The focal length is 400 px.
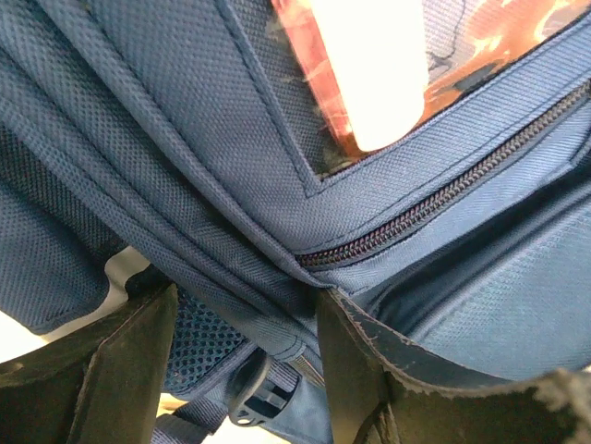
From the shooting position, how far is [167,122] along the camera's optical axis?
85 millimetres

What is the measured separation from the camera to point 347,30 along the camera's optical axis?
84 millimetres

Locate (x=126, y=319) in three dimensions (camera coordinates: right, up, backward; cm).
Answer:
(-4.3, -2.5, -9.8)

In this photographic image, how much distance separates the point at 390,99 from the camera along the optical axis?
3.84 inches

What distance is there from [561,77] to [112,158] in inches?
4.73

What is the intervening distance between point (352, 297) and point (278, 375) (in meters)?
0.055

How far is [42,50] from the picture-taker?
0.242 ft

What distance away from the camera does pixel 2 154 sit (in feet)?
0.294

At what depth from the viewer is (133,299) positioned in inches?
4.58

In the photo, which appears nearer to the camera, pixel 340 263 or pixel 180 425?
pixel 340 263

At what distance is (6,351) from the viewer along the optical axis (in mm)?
141

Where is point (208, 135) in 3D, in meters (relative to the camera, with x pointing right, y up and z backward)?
(-0.020, 0.020, -0.089)

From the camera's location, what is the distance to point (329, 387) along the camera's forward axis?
0.378 feet

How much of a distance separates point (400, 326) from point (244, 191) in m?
0.093

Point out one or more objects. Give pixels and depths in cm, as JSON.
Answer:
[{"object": "bag", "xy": [172, 121], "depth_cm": 8.5}]

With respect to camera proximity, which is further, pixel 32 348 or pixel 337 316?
pixel 32 348

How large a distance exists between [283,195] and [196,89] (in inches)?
1.41

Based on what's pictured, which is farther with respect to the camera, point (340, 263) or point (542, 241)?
point (542, 241)
